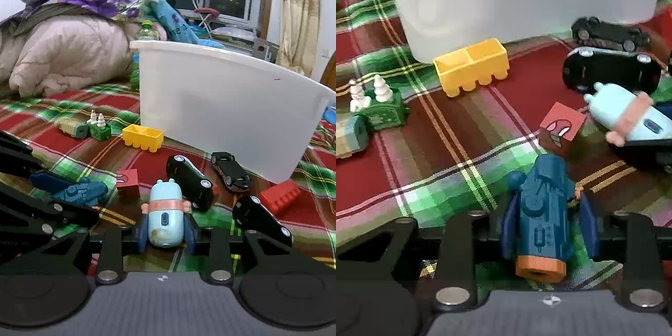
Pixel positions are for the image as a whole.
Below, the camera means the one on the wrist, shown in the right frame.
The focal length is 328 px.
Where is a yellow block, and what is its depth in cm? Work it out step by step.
Pixel: (472, 67)
Endpoints: (438, 79), (508, 54)
Size in the image = √((508 − 438)² + (79 − 54)²) = 74 px
Physical size ≈ 5.0 cm
Distance from the camera = focal length × physical size / size in the image = 328 × 5.0 / 74 = 22.2 cm
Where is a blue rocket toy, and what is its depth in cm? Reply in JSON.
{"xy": [542, 217], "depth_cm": 13.7}
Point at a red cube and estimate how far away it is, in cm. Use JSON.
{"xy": [562, 130], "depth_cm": 17.6}
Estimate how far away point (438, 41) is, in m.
0.243
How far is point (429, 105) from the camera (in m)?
0.213
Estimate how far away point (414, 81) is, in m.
0.235
